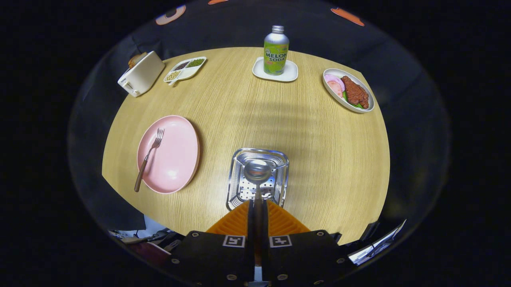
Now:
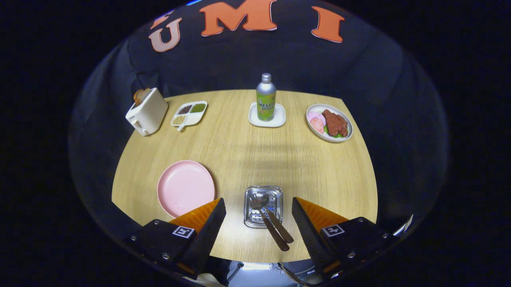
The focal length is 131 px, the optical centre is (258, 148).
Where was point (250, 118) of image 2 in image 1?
[255, 70]
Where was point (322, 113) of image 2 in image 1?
[341, 78]
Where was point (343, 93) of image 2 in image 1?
[364, 68]
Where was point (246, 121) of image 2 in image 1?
[250, 73]
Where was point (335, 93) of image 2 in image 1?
[355, 66]
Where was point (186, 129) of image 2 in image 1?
[178, 83]
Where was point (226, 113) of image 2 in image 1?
[228, 65]
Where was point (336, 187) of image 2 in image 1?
[350, 165]
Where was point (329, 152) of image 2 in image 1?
[346, 121]
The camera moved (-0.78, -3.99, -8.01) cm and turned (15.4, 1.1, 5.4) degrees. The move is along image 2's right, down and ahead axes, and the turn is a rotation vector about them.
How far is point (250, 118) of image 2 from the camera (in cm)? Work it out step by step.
Match in image 1: (255, 70)
Lens distortion: too large to triangulate
Depth ≈ 45.6 cm
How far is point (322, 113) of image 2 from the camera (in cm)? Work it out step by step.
Match in image 1: (341, 78)
Lens distortion: too large to triangulate
Depth ≈ 44.8 cm
